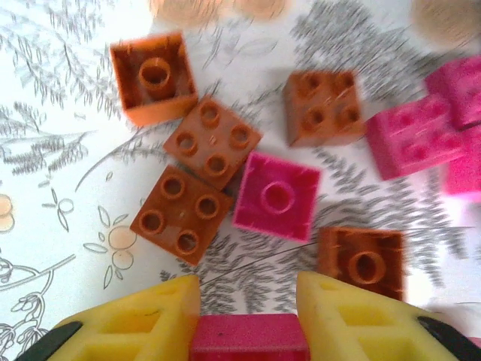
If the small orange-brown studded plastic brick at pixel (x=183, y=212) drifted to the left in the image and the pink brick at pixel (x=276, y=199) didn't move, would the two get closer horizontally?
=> no
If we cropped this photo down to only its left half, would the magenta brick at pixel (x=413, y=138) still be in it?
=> no
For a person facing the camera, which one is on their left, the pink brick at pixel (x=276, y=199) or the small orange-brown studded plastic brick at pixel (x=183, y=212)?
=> the pink brick
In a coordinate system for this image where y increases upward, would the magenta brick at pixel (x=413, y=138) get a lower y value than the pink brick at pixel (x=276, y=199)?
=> no
